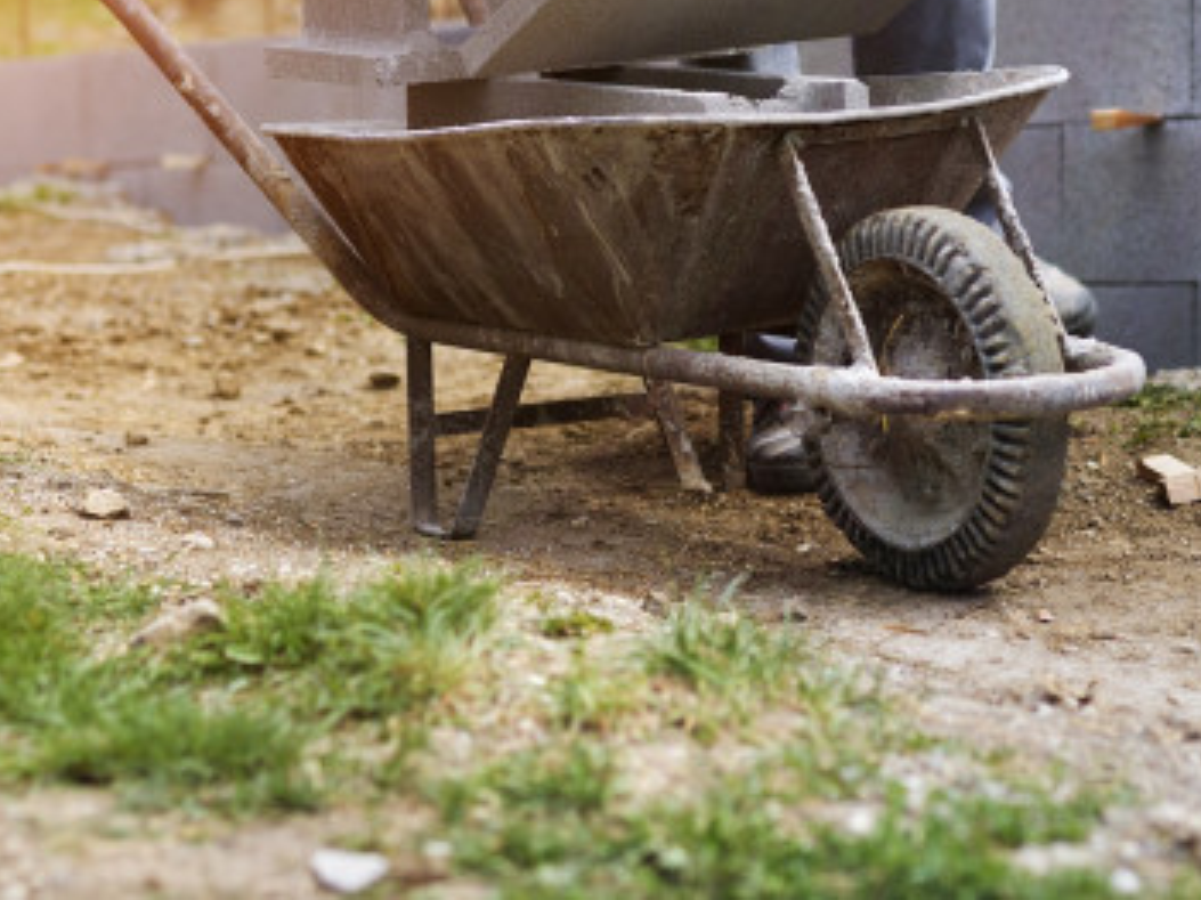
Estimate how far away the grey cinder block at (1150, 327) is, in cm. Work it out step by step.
Opposite edges: (1098, 326), (1194, 326)
Actual size ≈ 21.0 cm
Size in pixels = 1194 − 1098 = 96 px
Focal length ≈ 2230 px
Depth = focal length × actual size ÷ size in pixels = 2230 × 21.0 ÷ 96 = 487.8 cm
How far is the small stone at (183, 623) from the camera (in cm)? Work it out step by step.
Opposite edges: (128, 641), (225, 612)
Actual size ≈ 12.0 cm
Size in pixels = √((225 − 128)² + (641 − 612)²) = 101 px
Depth = focal length × actual size ÷ size in pixels = 2230 × 12.0 ÷ 101 = 265.0 cm
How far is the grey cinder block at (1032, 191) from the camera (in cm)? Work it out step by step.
Opposite edges: (1050, 124), (1050, 263)
Actual size ≈ 31.5 cm
Size in pixels = 263 − 124 = 139 px
Depth = focal length × actual size ÷ size in pixels = 2230 × 31.5 ÷ 139 = 505.4 cm
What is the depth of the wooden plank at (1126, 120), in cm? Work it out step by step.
Opposite edges: (1089, 120), (1163, 116)
Actual size ≈ 15.9 cm
Size in pixels = √((1163 − 1089)² + (120 − 116)²) = 74 px
Depth = focal length × actual size ÷ size in pixels = 2230 × 15.9 ÷ 74 = 479.1 cm
